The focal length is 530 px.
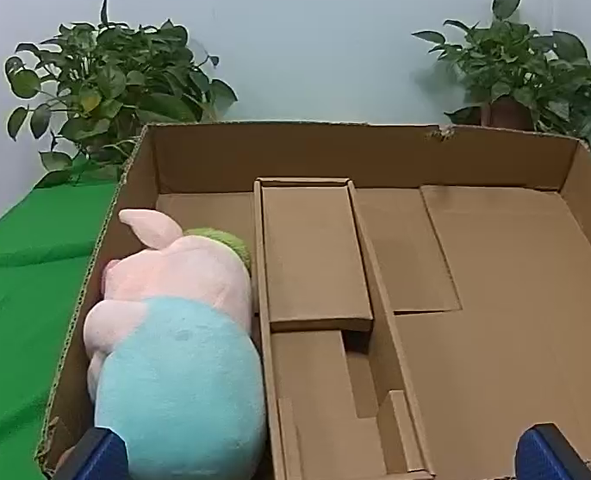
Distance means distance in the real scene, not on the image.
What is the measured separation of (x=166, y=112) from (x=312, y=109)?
0.452 meters

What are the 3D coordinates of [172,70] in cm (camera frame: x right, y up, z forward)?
(-27.1, 37.6, 110.8)

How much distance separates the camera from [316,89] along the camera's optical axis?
134.1 centimetres

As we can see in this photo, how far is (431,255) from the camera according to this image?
47.2 cm

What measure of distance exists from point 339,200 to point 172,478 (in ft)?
0.868

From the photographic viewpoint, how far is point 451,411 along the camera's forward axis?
34.6 cm

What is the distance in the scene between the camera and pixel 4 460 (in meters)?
0.320

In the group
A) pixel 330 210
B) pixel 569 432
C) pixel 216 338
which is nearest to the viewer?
pixel 216 338

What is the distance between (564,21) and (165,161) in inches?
46.38

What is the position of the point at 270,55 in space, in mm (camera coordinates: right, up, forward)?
(-67, 471, 1299)

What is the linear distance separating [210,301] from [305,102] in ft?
3.672

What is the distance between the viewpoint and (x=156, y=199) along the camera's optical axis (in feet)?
1.710

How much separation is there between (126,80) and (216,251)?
31.91 inches

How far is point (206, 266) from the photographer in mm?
325

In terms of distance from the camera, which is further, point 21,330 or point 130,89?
point 130,89

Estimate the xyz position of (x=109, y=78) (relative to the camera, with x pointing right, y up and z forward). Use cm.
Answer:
(-38.5, 33.8, 102.1)

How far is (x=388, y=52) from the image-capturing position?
130.8 cm

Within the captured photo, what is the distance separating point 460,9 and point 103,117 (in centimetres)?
93.1

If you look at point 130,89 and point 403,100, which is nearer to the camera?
point 130,89

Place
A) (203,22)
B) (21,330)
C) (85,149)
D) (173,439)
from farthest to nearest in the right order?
(203,22) → (85,149) → (21,330) → (173,439)

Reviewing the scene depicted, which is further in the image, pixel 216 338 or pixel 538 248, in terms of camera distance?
pixel 538 248

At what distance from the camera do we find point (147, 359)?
25.7 centimetres

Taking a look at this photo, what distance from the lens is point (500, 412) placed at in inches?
13.55
